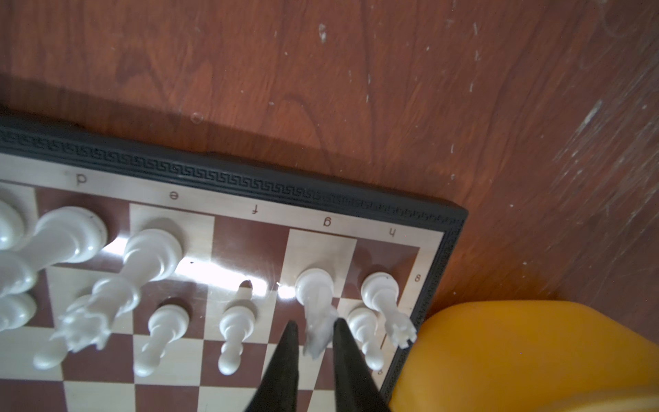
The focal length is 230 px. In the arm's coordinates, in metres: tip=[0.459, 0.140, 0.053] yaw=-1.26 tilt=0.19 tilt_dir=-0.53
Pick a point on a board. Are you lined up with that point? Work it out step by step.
Board: pixel (259, 224)
Spot straight below the gripper: (313, 333)
Error right in the picture ≈ -0.020 m
Error up in the picture ≈ 0.038 m
Picture right, in the arm's axes = (cos(yaw), sin(yaw)) = (cos(-1.26), sin(-1.26)) = (0.306, -0.952)
Picture up, in the arm's axes = (-sin(yaw), cos(yaw)) = (0.952, 0.306)
Move = error right × picture right + error up × picture up = -0.020 × (0.306, -0.952) + 0.038 × (0.952, 0.306) = (0.030, 0.031) m
Goal = tip + move = (0.459, 0.140) + (0.030, 0.031) = (0.489, 0.171) m
Length of the move = √(0.030² + 0.031²) = 0.043 m
Lined up (within 0.02 m)? 0.043 ≥ 0.02, so no
